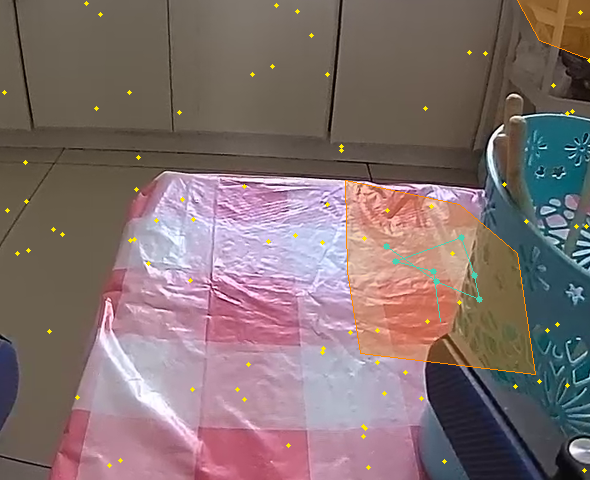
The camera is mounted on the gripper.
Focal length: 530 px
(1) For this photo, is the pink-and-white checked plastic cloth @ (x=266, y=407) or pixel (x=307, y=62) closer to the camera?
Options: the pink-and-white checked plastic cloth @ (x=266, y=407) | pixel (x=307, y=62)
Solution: the pink-and-white checked plastic cloth @ (x=266, y=407)
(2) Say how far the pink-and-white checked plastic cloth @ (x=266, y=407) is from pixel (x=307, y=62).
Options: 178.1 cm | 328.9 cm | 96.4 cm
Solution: 96.4 cm
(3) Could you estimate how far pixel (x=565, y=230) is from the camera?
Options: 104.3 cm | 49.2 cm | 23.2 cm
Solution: 23.2 cm
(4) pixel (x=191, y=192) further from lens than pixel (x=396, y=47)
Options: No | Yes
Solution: No
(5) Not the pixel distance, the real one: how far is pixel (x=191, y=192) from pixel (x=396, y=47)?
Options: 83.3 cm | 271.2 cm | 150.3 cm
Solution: 83.3 cm
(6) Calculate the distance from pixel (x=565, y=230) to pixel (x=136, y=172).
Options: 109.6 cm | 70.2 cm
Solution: 109.6 cm
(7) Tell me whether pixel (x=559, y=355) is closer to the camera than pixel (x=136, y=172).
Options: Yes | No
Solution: Yes
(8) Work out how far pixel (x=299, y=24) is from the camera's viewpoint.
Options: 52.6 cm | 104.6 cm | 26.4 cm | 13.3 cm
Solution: 104.6 cm
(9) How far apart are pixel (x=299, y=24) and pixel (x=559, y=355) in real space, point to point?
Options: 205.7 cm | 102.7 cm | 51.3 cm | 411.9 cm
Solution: 102.7 cm
